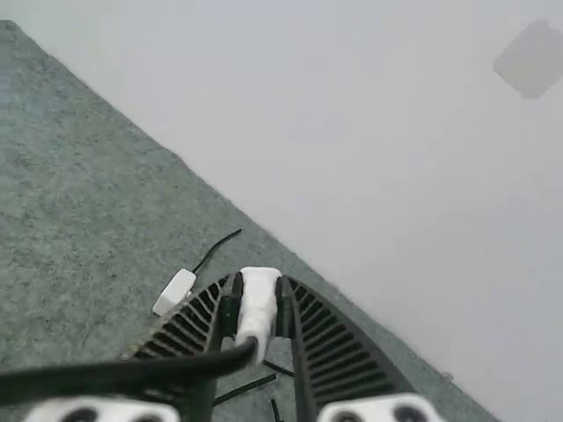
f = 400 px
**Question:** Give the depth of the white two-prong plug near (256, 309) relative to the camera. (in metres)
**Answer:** 0.114 m

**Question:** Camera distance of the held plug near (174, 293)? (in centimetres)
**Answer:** 38.7 cm

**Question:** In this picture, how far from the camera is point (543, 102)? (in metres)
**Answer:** 0.392 m

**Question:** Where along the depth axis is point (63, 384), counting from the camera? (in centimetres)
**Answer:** 6.7 cm

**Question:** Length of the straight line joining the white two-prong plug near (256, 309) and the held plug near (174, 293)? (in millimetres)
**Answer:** 297 mm

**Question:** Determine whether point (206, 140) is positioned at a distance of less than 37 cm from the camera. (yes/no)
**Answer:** no

